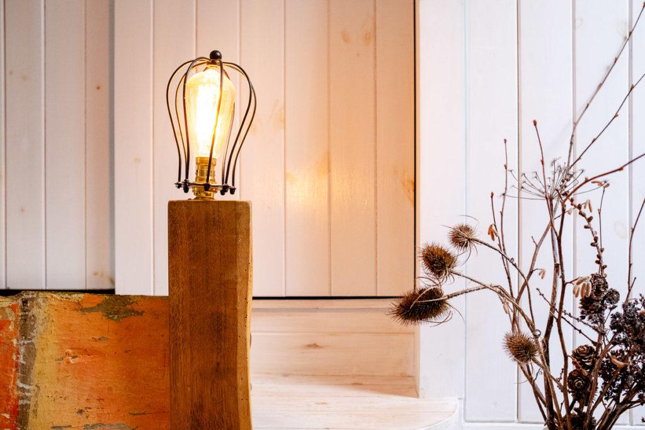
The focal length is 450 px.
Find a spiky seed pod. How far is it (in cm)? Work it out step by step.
Location: (421, 306)
Edge pixels: (390, 311), (448, 303)
Apparent size = sqrt((448 - 390)^2 + (311 - 303)^2) = 59 px
Physical size: about 6.3 cm
Distance = focal length * physical size / apparent size = 450 * 6.3 / 59 = 48.1 cm
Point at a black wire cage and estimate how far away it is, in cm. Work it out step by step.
Location: (207, 123)
Edge pixels: (208, 198), (211, 52)
Apparent size = sqrt((211 - 208)^2 + (198 - 52)^2) = 146 px
Physical size: about 16.1 cm
Distance = focal length * physical size / apparent size = 450 * 16.1 / 146 = 49.6 cm
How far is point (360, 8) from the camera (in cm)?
69.7
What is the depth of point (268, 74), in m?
0.700
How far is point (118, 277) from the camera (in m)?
0.696
